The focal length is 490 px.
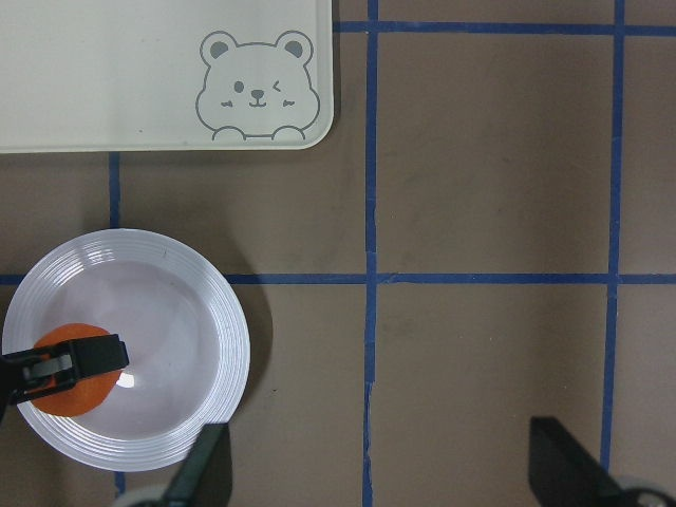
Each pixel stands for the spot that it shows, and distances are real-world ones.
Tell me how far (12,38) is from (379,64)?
0.343m

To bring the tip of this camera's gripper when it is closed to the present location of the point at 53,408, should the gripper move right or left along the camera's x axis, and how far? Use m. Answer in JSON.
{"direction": "left", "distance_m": 0.227}

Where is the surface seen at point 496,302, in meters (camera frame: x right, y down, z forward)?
(0.153, 0.048, 0.481)

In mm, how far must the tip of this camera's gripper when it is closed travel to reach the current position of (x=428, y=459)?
369

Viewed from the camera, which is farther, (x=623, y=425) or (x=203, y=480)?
(x=623, y=425)

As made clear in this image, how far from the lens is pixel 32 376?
32.4 cm

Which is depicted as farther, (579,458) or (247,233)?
(247,233)

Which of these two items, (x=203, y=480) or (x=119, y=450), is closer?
(x=203, y=480)

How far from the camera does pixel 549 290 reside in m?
0.481

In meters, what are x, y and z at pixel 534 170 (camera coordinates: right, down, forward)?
(0.188, -0.080, 0.474)

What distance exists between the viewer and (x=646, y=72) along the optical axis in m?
0.470

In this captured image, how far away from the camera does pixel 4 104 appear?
1.497ft

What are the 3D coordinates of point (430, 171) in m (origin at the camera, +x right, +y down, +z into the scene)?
(0.086, -0.079, 0.472)

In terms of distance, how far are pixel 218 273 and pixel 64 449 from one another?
216 millimetres

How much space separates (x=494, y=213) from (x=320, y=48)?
0.749 feet

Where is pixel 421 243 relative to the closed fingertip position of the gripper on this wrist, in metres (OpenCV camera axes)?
(0.067, -0.067, 0.316)

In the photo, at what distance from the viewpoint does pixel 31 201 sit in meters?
0.465

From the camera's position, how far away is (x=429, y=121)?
0.469 meters

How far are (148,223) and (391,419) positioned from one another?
0.996ft

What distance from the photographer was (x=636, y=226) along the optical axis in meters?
0.479

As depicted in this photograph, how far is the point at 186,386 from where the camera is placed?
47.0cm

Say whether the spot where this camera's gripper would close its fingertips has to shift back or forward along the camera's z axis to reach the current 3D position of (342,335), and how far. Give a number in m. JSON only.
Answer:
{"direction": "forward", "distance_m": 0.320}

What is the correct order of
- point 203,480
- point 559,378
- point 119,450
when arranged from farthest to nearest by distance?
1. point 559,378
2. point 119,450
3. point 203,480

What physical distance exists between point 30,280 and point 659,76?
2.022 feet

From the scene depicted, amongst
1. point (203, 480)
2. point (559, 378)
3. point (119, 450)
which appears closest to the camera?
point (203, 480)

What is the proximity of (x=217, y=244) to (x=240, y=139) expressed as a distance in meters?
0.102

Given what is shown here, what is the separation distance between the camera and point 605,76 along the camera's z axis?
1.539ft
